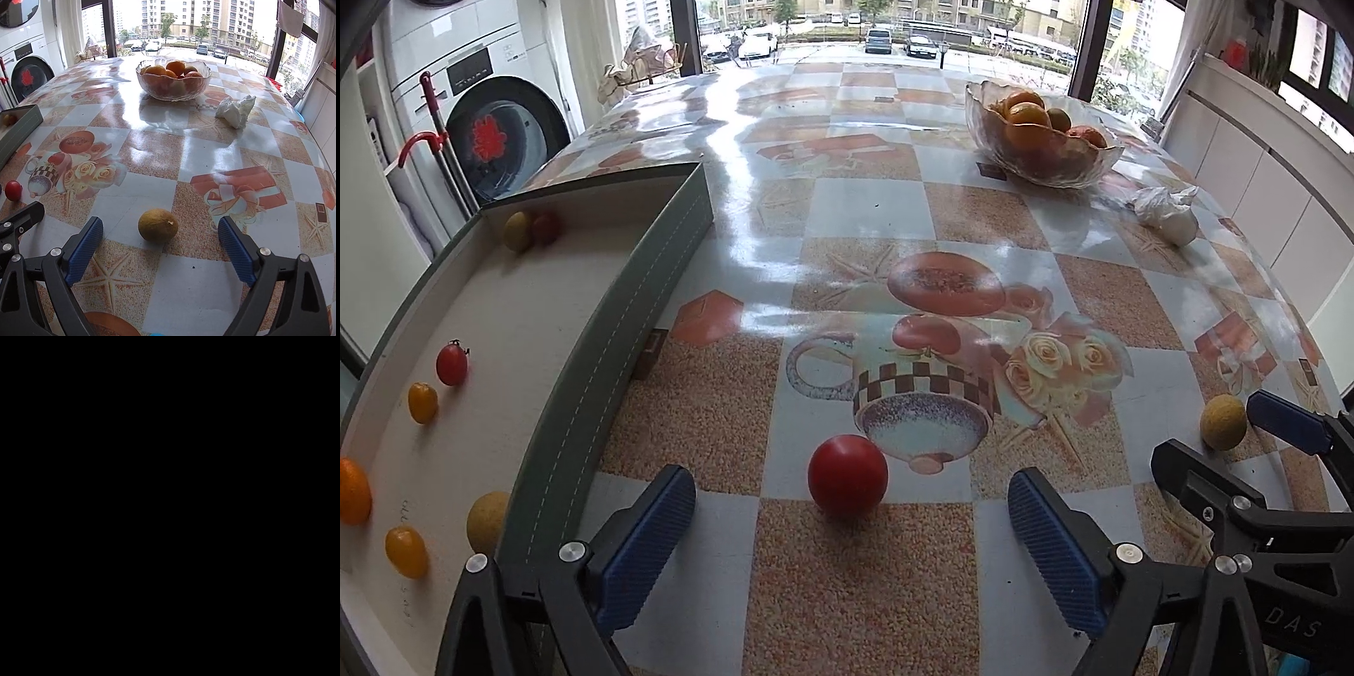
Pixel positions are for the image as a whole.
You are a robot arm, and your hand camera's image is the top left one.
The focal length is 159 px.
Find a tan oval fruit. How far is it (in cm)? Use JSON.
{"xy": [158, 225], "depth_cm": 9.7}
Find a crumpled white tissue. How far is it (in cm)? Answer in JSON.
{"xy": [236, 111], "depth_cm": 16.2}
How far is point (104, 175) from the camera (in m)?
0.14
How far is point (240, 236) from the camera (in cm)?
8.2
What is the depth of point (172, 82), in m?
0.18
